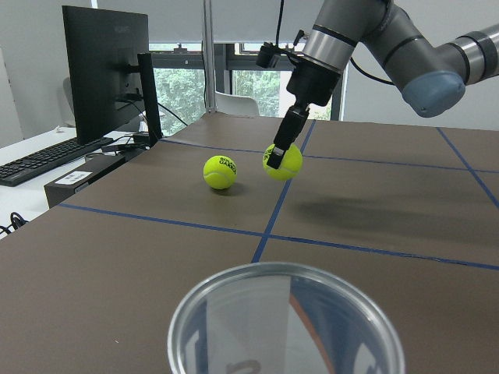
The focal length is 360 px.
**Compared with the monitor, which side edge of the frame is the ball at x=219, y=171 closer to, left or right?**
Right.

**If the monitor were pushed directly away from the ball, would it move to the left or right in the image?**
Left.

